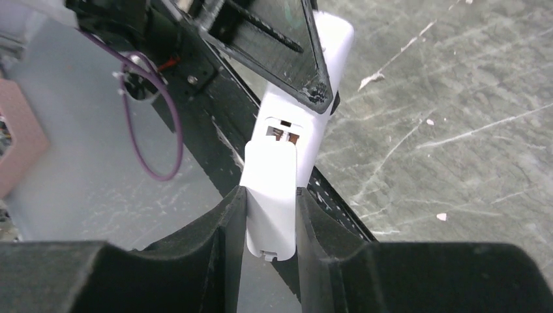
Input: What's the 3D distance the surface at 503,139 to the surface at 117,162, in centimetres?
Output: Close to 52.8 cm.
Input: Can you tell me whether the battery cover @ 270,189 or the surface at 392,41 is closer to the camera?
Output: The battery cover @ 270,189 is closer to the camera.
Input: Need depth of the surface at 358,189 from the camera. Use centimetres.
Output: 34.0 cm, roughly.
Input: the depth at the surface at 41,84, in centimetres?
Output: Around 52.7 cm.
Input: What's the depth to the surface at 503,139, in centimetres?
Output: That's 29.7 cm.
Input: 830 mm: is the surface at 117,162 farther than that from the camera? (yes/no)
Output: no
